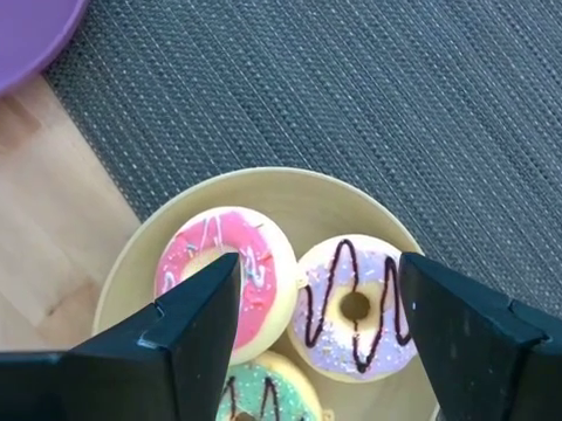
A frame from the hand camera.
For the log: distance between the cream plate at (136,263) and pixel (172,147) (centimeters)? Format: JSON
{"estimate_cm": 7.7}
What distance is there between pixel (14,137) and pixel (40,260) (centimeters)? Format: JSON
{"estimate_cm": 8.1}
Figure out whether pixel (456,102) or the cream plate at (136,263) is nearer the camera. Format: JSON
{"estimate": "cream plate at (136,263)"}
